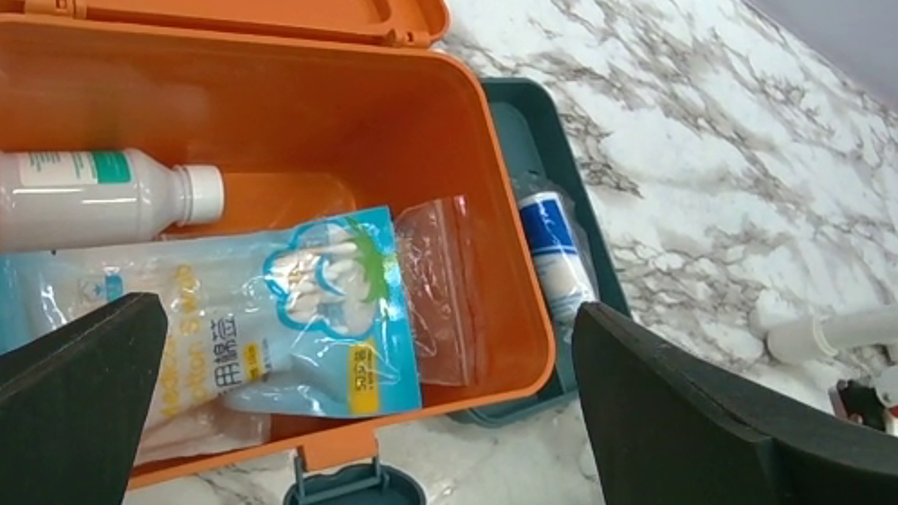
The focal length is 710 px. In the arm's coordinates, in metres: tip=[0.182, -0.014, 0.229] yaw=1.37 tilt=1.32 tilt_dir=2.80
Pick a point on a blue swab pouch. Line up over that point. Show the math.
Blue swab pouch: pixel (260, 330)
Spot straight below the gripper: (165, 427)
Error right in the image ≈ 0.030 m
Error up in the image ≈ 0.040 m
Image right, in the arm's axes = (cos(yaw), sin(yaw)) = (cos(1.37), sin(1.37)) = (0.199, 0.980)
Image up, in the arm's axes = (-sin(yaw), cos(yaw)) = (-0.980, 0.199)
Move = error right × image right + error up × image up = 0.030 × (0.199, 0.980) + 0.040 × (-0.980, 0.199) = (-0.033, 0.037) m
Goal = tip + move = (0.182, -0.014) + (-0.033, 0.037) = (0.149, 0.023) m
Length of the move = √((-0.033)² + 0.037²) = 0.050 m
Already lined up (within 0.02 m)? 0.050 ≥ 0.02, so no
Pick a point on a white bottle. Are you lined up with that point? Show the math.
White bottle: pixel (80, 197)
Spot straight below the gripper: (165, 427)
Error right in the image ≈ -0.050 m
Error up in the image ≈ 0.091 m
Image right, in the arm's axes = (cos(yaw), sin(yaw)) = (cos(1.37), sin(1.37)) = (0.199, 0.980)
Image up, in the arm's axes = (-sin(yaw), cos(yaw)) = (-0.980, 0.199)
Move = error right × image right + error up × image up = -0.050 × (0.199, 0.980) + 0.091 × (-0.980, 0.199) = (-0.099, -0.031) m
Goal = tip + move = (0.182, -0.014) + (-0.099, -0.031) = (0.083, -0.045) m
Length of the move = √((-0.099)² + (-0.031)²) = 0.104 m
Lined up (within 0.02 m)? 0.104 ≥ 0.02, so no
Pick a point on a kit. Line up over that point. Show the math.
Kit: pixel (500, 240)
Spot straight below the gripper: (165, 427)
Error right in the image ≈ 0.122 m
Error up in the image ≈ 0.082 m
Image right, in the arm's axes = (cos(yaw), sin(yaw)) = (cos(1.37), sin(1.37)) = (0.199, 0.980)
Image up, in the arm's axes = (-sin(yaw), cos(yaw)) = (-0.980, 0.199)
Move = error right × image right + error up × image up = 0.122 × (0.199, 0.980) + 0.082 × (-0.980, 0.199) = (-0.056, 0.136) m
Goal = tip + move = (0.182, -0.014) + (-0.056, 0.136) = (0.126, 0.122) m
Length of the move = √((-0.056)² + 0.136²) = 0.147 m
Already lined up (within 0.02 m)? 0.147 ≥ 0.02, so no
